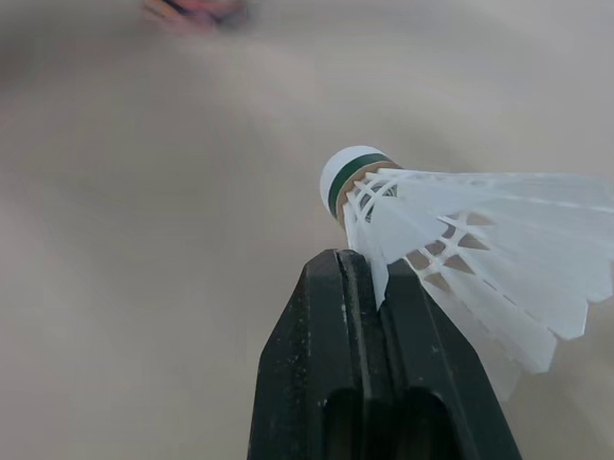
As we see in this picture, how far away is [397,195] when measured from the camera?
0.104 meters

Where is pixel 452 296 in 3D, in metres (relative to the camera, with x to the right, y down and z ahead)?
(0.038, 0.017, 0.107)

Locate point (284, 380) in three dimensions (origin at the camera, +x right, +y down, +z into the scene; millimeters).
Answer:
(-3, 22, 60)

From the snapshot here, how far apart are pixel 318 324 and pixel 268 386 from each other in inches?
0.45

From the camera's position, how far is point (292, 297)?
0.071m

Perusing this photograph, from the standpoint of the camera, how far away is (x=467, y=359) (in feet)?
0.200

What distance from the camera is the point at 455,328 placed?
6.5 centimetres

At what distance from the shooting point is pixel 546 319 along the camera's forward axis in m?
0.101

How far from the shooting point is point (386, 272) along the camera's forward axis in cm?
7.4

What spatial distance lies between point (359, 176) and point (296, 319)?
0.056 metres

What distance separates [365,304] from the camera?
6.8 centimetres

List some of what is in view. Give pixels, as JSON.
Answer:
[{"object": "shuttlecock", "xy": [473, 249]}]

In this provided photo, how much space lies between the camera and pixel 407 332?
6.3 centimetres
